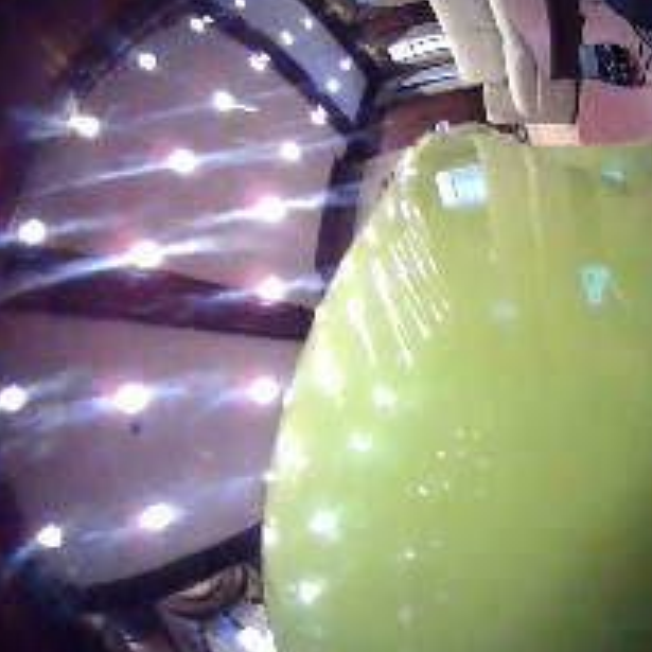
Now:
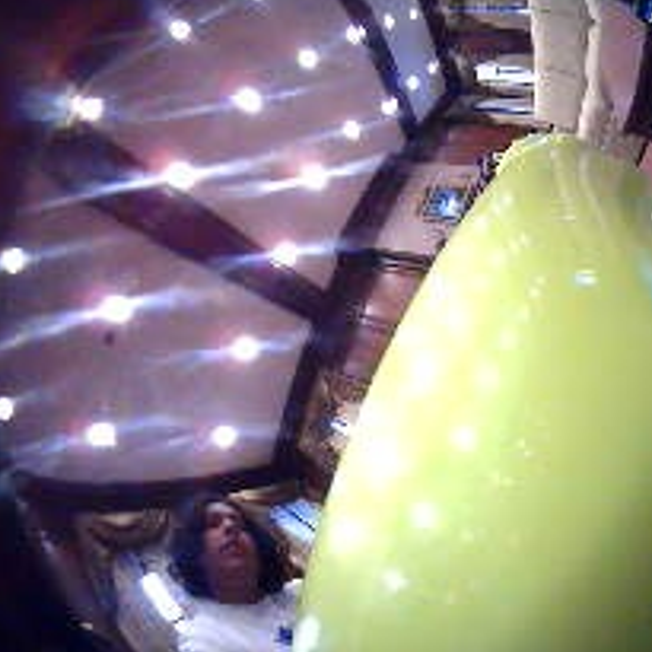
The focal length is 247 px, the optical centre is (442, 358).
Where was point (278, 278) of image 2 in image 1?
[271, 314]
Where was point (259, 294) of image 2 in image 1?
[259, 335]
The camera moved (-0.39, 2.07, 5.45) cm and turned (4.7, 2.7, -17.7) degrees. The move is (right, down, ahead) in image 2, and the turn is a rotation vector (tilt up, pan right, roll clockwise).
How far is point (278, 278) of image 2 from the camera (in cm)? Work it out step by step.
Match in image 1: (271, 314)
Lens distortion: too large to triangulate
Depth by eye ≈ 313.8 cm
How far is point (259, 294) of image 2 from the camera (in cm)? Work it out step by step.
Match in image 1: (259, 335)
Lens distortion: too large to triangulate
Depth by eye ≈ 294.3 cm
